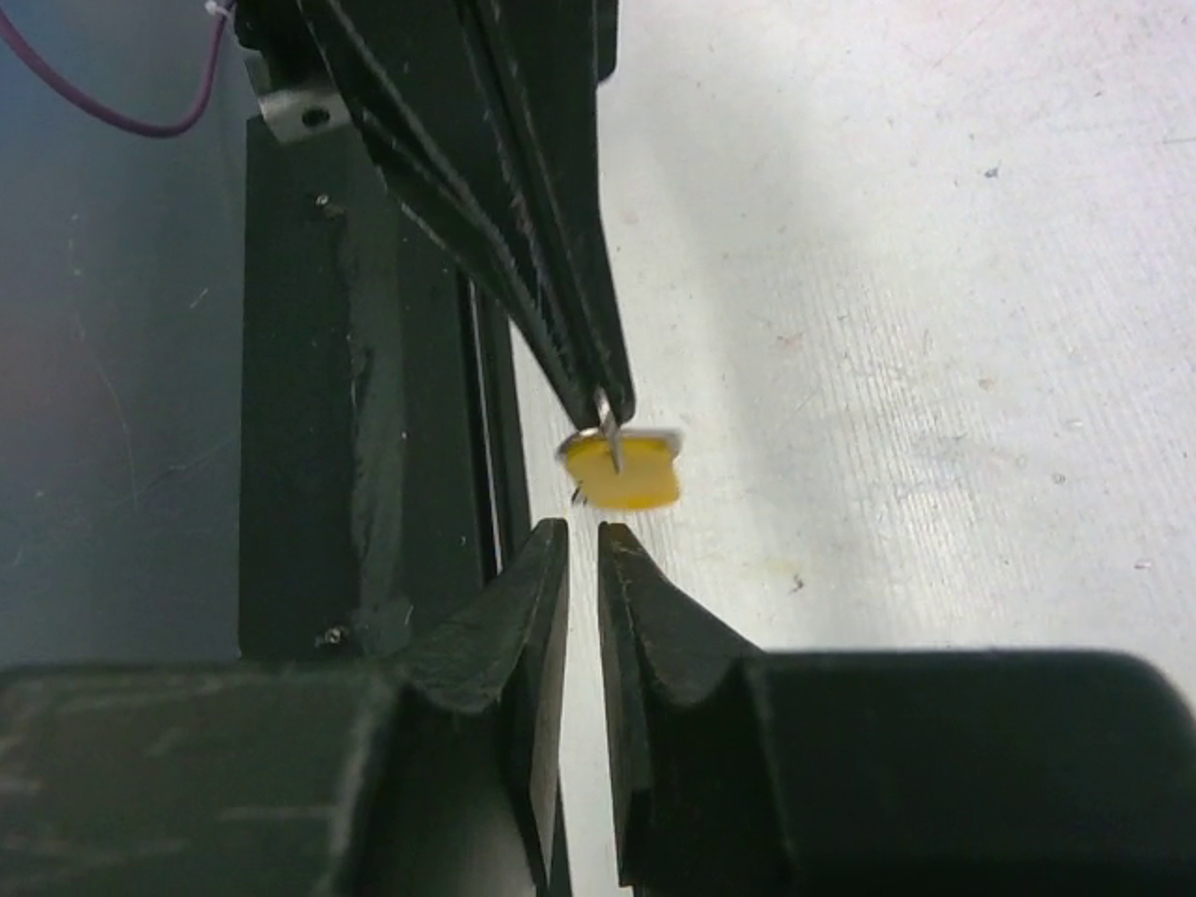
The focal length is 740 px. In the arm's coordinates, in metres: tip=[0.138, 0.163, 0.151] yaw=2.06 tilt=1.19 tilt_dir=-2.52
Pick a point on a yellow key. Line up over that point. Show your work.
Yellow key: pixel (645, 484)
Spot straight below the gripper: (703, 604)
Offset right in the image ≈ 0.015 m (as if seen from straight overhead; perspective puts the point's pixel left of the landing spot)
Offset up in the image ≈ 0.009 m
Image right, in the arm's axes = (cos(yaw), sin(yaw)) = (cos(2.06), sin(2.06)) = (-0.470, 0.883)
Image up, in the arm's axes = (-sin(yaw), cos(yaw)) = (-0.883, -0.470)
Move = offset right · image right + offset up · image up = 0.015 · (-0.470, 0.883) + 0.009 · (-0.883, -0.470) = (-0.015, 0.009) m
Target = tip + move = (0.138, 0.163) + (-0.015, 0.009) = (0.123, 0.172) m
Distance to move = √((-0.015)² + 0.009²) = 0.017 m
Lined up before moving (within 0.02 m)? 0.017 < 0.02, so yes
